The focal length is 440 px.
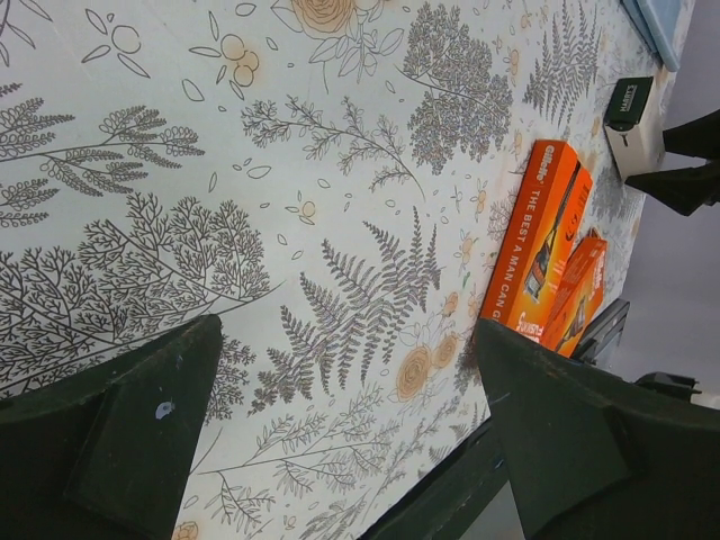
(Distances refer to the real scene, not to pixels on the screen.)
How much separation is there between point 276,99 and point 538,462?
15.3 centimetres

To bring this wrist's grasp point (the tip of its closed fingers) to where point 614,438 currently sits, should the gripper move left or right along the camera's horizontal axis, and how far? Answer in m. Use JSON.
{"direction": "right", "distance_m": 0.044}

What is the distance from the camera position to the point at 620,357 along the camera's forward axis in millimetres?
866

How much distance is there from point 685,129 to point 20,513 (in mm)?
667

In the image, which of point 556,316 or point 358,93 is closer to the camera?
point 358,93

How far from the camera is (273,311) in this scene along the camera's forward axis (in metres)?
0.20

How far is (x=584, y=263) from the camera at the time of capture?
0.49 metres

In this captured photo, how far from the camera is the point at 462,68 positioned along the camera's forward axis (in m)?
0.26

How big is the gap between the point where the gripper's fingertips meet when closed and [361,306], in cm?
9.8

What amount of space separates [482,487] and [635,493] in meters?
0.48

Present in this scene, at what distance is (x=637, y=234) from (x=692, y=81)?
0.821 ft

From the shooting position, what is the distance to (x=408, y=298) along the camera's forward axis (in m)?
0.28

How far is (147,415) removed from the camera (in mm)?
98

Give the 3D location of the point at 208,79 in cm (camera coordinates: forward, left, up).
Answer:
(15.3, 5.0, 6.8)

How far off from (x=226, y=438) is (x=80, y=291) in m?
0.10

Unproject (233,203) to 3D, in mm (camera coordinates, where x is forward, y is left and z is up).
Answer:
(173, 46, 28)

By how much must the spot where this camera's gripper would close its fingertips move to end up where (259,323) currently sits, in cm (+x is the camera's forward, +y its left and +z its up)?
(4.8, 4.0, -0.4)

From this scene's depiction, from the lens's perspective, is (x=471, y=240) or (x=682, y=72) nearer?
(x=471, y=240)

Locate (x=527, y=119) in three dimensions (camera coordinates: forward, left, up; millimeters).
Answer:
(336, -135, 118)

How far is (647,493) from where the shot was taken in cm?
6.4

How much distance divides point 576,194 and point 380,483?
29.5 cm

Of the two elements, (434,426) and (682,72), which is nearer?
(434,426)

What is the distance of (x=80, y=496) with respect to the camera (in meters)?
0.07

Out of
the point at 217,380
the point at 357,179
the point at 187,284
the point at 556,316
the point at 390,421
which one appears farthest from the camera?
the point at 556,316

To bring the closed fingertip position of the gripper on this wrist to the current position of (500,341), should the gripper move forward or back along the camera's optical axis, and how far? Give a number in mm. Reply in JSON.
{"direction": "back", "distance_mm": 23}

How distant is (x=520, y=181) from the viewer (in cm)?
35.6

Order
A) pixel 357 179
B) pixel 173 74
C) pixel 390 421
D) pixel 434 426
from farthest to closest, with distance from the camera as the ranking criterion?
pixel 434 426 → pixel 390 421 → pixel 357 179 → pixel 173 74
